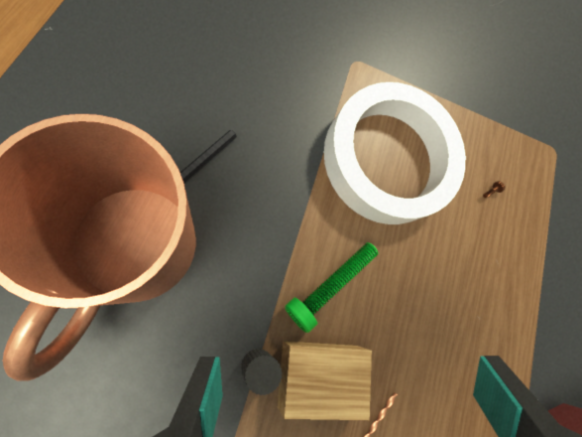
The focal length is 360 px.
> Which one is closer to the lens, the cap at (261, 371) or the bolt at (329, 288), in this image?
Looks like the cap.
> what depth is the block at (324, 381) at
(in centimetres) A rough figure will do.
Depth: 22 centimetres.
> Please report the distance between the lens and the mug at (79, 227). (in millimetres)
Estimated at 225 millimetres.
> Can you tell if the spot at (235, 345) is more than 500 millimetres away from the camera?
No
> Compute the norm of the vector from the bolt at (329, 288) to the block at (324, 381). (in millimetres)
Somewhere around 56 millimetres.
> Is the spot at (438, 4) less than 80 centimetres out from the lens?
Yes
